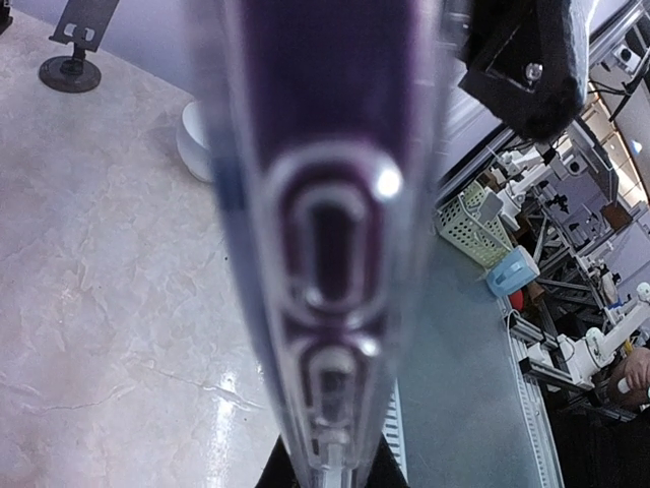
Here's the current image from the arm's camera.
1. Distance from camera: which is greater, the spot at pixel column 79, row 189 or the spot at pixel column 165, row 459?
spot at pixel column 79, row 189
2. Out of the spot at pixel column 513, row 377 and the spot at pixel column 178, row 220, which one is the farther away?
spot at pixel column 513, row 377
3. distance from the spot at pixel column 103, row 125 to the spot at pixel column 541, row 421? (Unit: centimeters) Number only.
86.5
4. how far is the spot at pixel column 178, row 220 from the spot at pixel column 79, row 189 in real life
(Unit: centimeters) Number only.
11.0
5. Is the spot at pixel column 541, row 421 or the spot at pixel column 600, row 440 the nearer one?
spot at pixel column 541, row 421
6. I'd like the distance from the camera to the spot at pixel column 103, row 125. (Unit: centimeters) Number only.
35.8
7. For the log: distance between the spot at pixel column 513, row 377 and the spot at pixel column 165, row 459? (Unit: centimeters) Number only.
60.9
